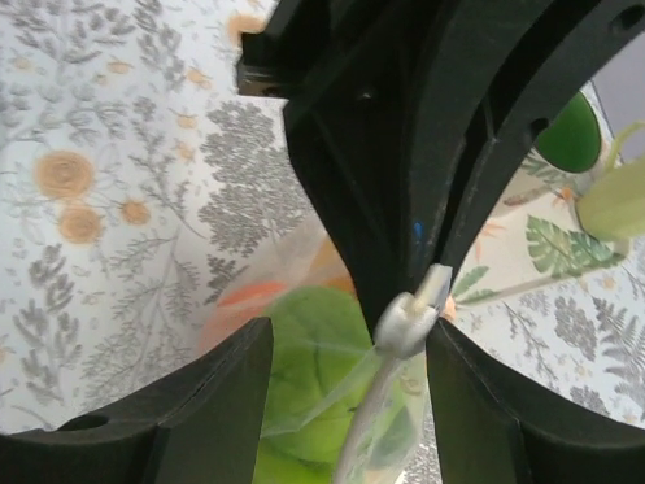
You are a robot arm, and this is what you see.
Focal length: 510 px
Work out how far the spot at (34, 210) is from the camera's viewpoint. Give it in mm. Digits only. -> 373
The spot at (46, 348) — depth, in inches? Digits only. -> 13.6
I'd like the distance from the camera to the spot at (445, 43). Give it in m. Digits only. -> 0.101
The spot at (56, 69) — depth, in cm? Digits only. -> 41.4
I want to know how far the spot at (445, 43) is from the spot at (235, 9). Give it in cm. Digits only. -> 44.9
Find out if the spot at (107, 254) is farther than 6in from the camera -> yes
